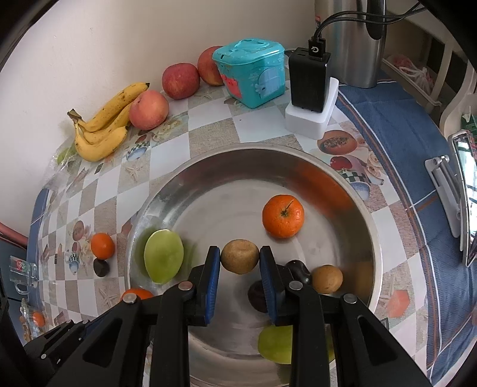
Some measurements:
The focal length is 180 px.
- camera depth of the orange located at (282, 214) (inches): 6
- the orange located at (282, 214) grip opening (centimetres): 3
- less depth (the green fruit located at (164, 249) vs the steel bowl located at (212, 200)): green fruit
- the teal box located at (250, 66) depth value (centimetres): 17
